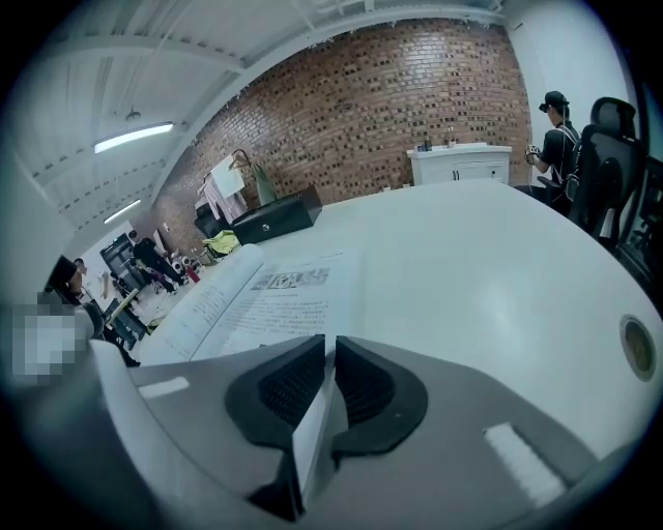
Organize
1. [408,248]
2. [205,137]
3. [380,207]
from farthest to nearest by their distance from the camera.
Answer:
[205,137] > [380,207] > [408,248]

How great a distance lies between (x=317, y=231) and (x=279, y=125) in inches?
87.12

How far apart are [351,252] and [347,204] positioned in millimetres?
255

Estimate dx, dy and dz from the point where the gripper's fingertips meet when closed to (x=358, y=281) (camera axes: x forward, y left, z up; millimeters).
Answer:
(72, -40, 27)

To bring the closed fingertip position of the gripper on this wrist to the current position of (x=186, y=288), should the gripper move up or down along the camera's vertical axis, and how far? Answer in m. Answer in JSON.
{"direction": "down", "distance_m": 0.561}

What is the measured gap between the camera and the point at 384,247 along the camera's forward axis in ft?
0.706

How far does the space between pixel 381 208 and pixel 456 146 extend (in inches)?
75.21

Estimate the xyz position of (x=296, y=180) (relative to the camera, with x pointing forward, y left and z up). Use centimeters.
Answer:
(204.8, 48.4, 110.8)

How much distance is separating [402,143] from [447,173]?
65.7 cm

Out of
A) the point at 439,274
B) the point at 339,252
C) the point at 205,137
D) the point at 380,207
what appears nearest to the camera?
the point at 439,274

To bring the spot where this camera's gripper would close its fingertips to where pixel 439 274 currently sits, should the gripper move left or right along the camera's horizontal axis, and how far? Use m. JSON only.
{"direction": "right", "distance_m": 0.121}

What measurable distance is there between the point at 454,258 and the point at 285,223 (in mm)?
351

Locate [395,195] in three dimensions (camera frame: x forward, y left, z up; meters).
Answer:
(0.383, -0.171, 0.170)

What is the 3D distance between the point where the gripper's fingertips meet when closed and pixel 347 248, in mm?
157

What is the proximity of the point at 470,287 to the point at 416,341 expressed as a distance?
0.078 m

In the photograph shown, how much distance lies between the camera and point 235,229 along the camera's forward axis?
0.404 m

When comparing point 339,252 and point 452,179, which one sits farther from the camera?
point 452,179

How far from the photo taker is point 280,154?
73.59 inches

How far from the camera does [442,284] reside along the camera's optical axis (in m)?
0.135

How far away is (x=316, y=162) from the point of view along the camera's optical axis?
1834 mm

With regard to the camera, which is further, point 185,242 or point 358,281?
point 185,242

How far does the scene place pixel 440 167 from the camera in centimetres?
114.0

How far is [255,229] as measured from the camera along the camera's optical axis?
1.296 ft

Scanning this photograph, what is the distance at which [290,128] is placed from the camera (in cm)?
162.8

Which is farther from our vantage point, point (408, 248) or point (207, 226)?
point (207, 226)

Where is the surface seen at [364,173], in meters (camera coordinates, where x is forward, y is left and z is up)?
(1.783, -0.412, 1.066)

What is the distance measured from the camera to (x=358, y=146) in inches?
63.10
